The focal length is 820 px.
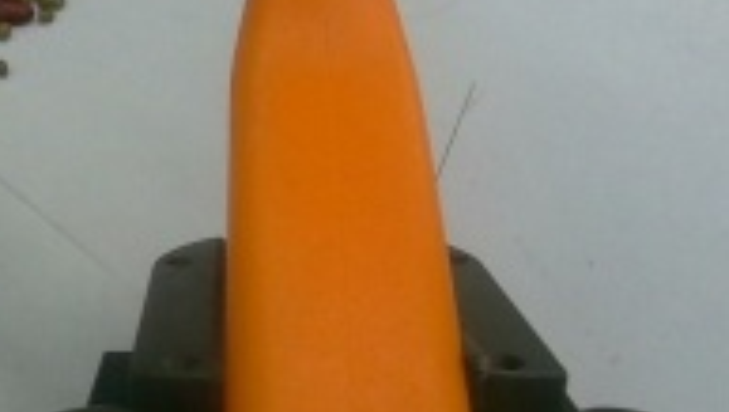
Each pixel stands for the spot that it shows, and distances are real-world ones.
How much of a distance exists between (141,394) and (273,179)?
0.028m

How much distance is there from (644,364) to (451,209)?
64 mm

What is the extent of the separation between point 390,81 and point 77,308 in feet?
0.396

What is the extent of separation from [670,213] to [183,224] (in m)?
0.143

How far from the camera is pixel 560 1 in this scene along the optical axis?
31.6 centimetres

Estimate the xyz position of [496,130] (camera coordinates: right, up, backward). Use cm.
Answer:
(3.9, 2.3, -26.4)

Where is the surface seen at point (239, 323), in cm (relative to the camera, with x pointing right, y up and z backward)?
(-1.3, -1.2, -8.1)

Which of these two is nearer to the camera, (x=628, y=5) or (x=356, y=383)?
(x=356, y=383)

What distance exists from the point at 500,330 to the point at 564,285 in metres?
0.148

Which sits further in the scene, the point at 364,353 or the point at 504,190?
the point at 504,190

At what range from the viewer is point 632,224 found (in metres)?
0.251

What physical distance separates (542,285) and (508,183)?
3.6 centimetres

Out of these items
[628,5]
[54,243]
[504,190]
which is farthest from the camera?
[628,5]

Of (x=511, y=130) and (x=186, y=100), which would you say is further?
(x=511, y=130)

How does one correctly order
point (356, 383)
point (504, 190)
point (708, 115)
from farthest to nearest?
point (708, 115)
point (504, 190)
point (356, 383)

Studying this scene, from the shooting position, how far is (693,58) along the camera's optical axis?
311mm

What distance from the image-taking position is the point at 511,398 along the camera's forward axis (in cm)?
8.0

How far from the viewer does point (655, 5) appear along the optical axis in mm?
327

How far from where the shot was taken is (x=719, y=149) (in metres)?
0.281

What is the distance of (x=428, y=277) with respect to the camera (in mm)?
85

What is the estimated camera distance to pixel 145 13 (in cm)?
26.2

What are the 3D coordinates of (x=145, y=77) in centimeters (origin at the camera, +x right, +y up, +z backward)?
(-6.6, 3.9, -24.4)

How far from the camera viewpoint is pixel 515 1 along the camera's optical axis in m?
0.310
